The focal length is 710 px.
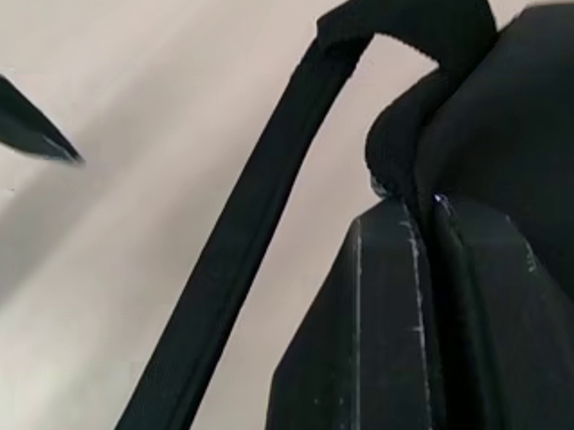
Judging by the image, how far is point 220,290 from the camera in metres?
0.109

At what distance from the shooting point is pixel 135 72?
42.8 cm

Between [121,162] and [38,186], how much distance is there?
55 mm

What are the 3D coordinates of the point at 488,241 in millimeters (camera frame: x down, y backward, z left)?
(3, -77, -22)

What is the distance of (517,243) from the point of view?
7.6 centimetres

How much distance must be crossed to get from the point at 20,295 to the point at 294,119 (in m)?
0.279

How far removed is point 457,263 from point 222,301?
0.043 metres

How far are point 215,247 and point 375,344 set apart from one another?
51 mm

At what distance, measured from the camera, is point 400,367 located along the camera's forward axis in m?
0.063

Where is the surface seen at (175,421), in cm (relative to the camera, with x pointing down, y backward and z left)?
(2.8, -9.9, 1.5)

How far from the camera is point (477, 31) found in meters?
0.127

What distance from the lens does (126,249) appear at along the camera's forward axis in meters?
0.345

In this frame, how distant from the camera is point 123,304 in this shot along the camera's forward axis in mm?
326

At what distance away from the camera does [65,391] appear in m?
0.314

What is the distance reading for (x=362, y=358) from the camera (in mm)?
64

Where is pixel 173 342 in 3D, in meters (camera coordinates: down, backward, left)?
(0.018, -0.106, 0.016)
